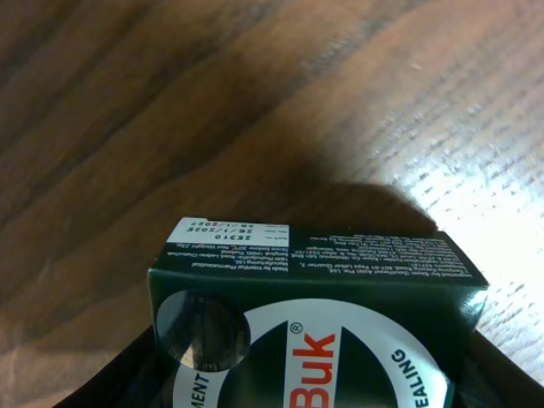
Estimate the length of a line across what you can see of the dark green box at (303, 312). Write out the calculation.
Real size ≈ 6.1 cm
Edge pixels: (153, 311), (478, 315)
Size in pixels = √((478 − 153)² + (315 − 311)²) = 325 px
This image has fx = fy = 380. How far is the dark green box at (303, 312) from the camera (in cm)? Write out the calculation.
Distance = focal length × real size ÷ size in pixels = 380 × 6.1 ÷ 325 = 7.1 cm
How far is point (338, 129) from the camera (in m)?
0.083
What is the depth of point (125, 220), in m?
0.088
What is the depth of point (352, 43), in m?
0.077
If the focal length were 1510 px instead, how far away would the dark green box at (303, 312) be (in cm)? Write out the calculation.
Distance = focal length × real size ÷ size in pixels = 1510 × 6.1 ÷ 325 = 28.3 cm
